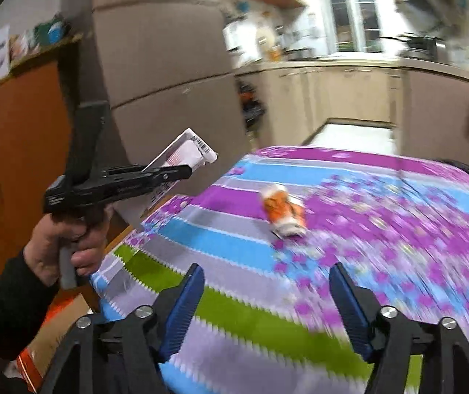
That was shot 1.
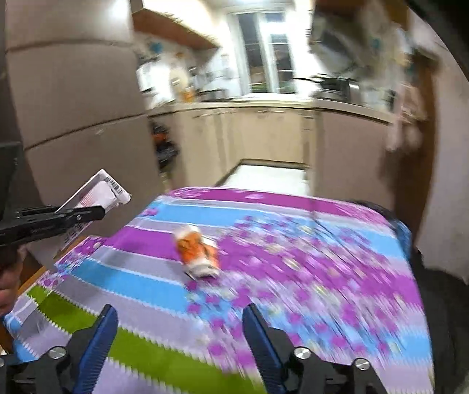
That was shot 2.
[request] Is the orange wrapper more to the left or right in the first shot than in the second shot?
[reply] right
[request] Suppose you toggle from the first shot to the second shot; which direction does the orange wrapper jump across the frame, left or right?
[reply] left
